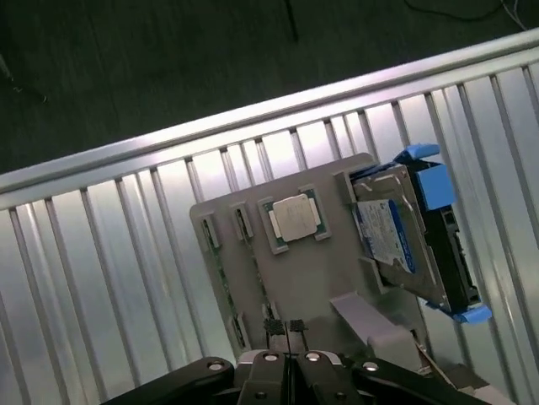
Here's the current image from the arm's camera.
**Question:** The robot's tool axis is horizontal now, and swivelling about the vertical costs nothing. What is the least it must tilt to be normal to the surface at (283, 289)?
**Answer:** Roughly 89 degrees

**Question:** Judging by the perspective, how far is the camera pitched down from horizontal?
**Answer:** Roughly 87 degrees

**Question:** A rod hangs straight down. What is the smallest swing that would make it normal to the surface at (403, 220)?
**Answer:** Roughly 89 degrees

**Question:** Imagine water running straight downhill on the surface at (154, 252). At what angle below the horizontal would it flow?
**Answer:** Roughly 0 degrees

